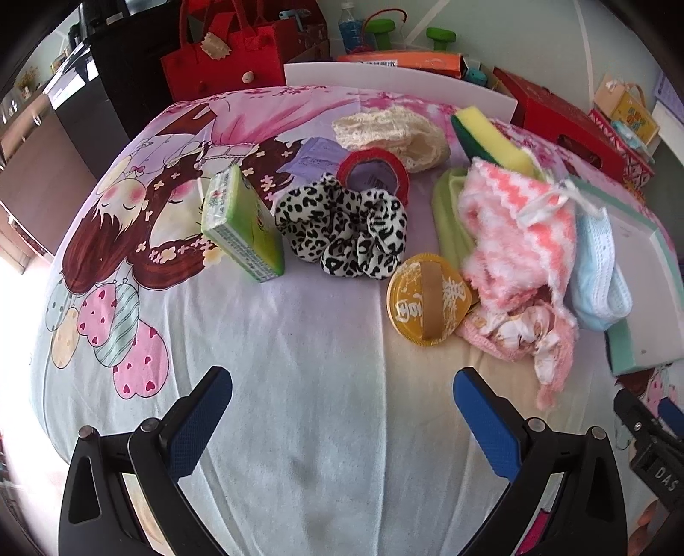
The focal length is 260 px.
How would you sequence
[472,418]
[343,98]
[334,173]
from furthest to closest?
1. [343,98]
2. [334,173]
3. [472,418]

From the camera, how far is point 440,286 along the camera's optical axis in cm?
14.1

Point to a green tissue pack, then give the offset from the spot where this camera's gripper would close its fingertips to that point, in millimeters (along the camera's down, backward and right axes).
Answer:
(244, 227), offset (-70, 2, -51)

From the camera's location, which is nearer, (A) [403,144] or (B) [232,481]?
(B) [232,481]

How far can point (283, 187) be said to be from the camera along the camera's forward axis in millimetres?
209

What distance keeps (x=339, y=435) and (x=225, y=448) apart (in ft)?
0.227

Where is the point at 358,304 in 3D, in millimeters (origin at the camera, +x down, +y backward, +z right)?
(7, -164, 11)

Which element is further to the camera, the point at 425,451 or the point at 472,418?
the point at 425,451

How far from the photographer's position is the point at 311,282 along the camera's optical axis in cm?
17.0

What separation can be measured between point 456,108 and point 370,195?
322 mm

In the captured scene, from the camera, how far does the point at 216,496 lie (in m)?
0.112

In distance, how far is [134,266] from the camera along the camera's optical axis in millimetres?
182

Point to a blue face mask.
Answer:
(597,265)

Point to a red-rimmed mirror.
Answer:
(372,171)

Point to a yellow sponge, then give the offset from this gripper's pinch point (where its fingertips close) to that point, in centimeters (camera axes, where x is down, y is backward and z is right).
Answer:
[492, 137], offset (-16.3, -3.0, 12.4)

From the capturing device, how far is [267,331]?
15.7 centimetres

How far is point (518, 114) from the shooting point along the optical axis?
338 millimetres

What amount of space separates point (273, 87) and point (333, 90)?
113 mm

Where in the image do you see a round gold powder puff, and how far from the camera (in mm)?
(428, 298), 140 mm

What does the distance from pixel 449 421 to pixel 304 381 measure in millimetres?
88

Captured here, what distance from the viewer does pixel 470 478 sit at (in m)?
0.114

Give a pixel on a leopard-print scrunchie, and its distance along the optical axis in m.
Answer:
(342,227), 0.162 m

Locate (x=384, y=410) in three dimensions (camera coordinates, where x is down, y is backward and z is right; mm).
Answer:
(65, -136, 25)
